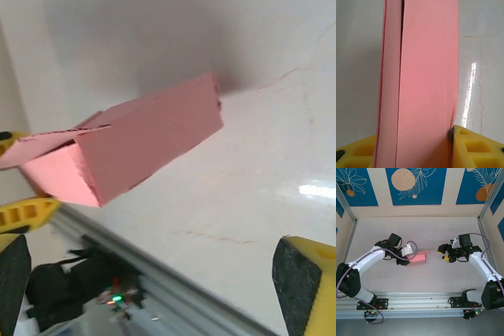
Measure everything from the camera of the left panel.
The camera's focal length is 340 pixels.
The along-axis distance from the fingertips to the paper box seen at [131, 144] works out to 4in.
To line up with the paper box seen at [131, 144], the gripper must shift left.
